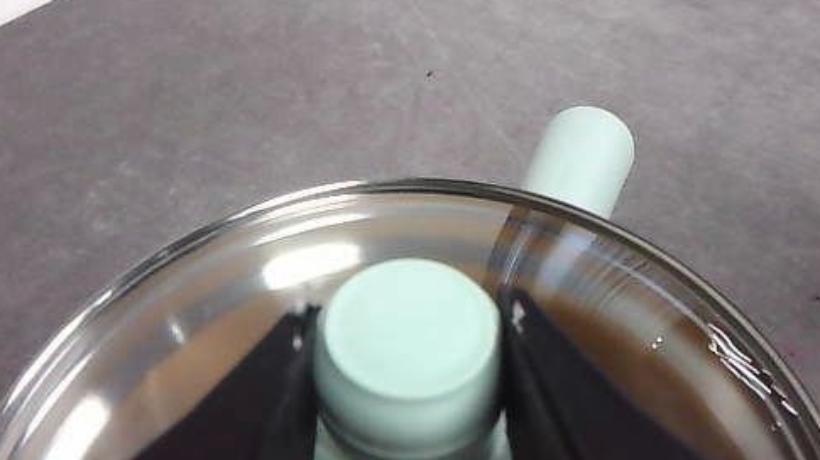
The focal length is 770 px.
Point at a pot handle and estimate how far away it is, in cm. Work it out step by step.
Pixel: (582, 156)
Edges: (540, 139), (628, 175)
Span in the image = sqrt((628 - 540)^2 + (175 - 139)^2) = 95 px
Actual span: about 3.1 cm
Distance from the camera = focal length * actual span / span in the image = 770 * 3.1 / 95 = 25.1 cm
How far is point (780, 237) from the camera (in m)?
0.382
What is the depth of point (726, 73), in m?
0.491
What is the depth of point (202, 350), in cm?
16.8
